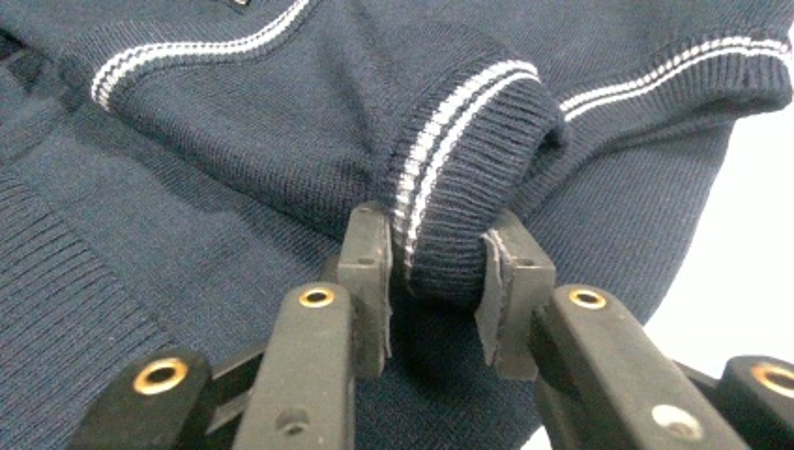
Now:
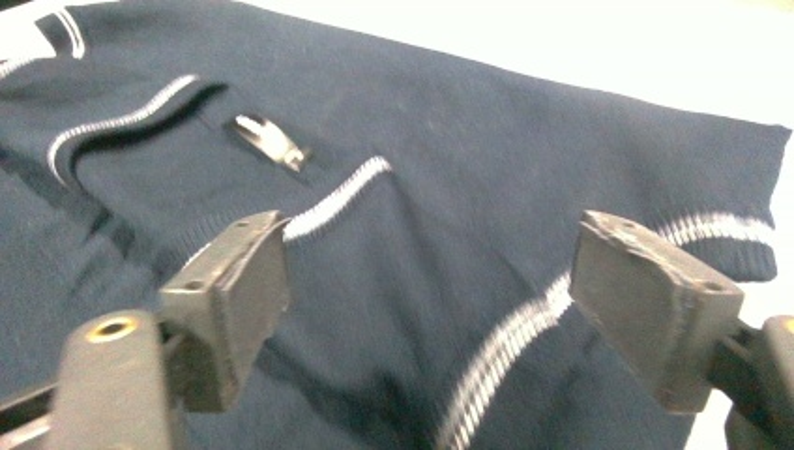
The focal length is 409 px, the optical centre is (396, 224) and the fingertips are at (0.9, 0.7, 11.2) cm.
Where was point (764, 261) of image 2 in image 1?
[779, 78]
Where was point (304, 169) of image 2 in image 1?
[250, 2]
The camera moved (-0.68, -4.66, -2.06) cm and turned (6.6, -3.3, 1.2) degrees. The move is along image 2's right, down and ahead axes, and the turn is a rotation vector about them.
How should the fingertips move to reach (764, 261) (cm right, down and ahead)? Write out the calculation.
Same point in image 1: (779, 78)
Lens distortion: small
Corrected for the turn = (779, 78) rotated by (-6.6, 3.3, -1.2) degrees = (808, 114)
Parallax in y = 114 - 261 = -147 px
Pixels from centre = 114 - 224 = -110 px
Depth = (focal length * move down - pixels from centre * move ahead) / parallax = (409 * (-4.66) - (-110) * (-2.06)) / (-147) = (-1905.94 - 226.6) / (-147) = -2132.54 / (-147) = 14.5 cm
Right of the camera: about 13.2 cm
Down from the camera: about 1.3 cm
Offset = (right, down, depth) - fingertips = (13.2, 1.3, 14.5) - (0.9, 0.7, 11.2) = (12.3, 0.6, 3.3) cm
If I closed now, would that point be between the fingertips? no
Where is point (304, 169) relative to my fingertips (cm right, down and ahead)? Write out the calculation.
Same point in image 1: (250, 2)
Lens distortion: small
Corrected for the turn = (250, 2) rotated by (-6.6, 3.3, -1.2) degrees = (279, 66)
Parallax in y = 66 - 169 = -103 px
Pixels from centre = 66 - 224 = -158 px
Depth = (focal length * move down - pixels from centre * move ahead) / parallax = (409 * (-4.66) - (-158) * (-2.06)) / (-103) = (-1905.94 - 325.48) / (-103) = -2231.42 / (-103) = 21.7 cm
Right of the camera = (x - centre x) * depth / focal length = (304 - 396) * 21.7 / 409 = -4.9 cm
Down from the camera = (y - centre y) * depth / focal length = (169 - 224) * 21.7 / 409 = -2.9 cm
Offset = (right, down, depth) - fingertips = (-4.9, -2.9, 21.7) - (0.9, 0.7, 11.2) = (-5.8, -3.6, 10.5) cm
If I closed now, would that point be between the fingertips? no
